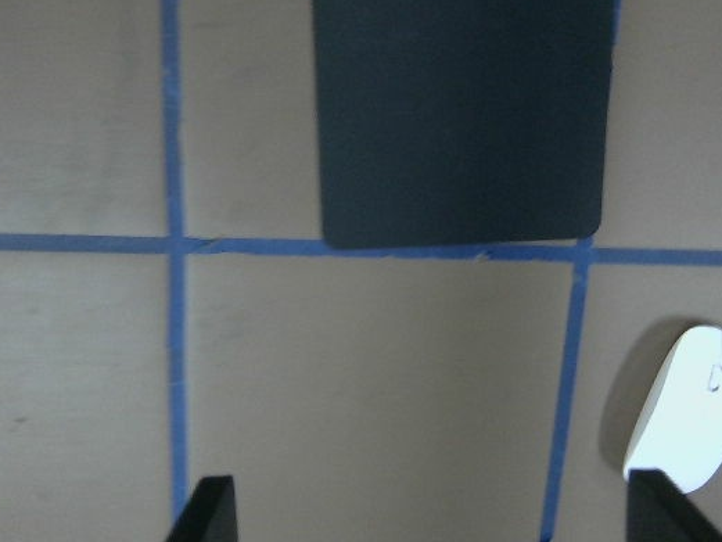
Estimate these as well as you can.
Farther one, the point at <35, 501> or the point at <208, 86>? Answer: point at <35, 501>
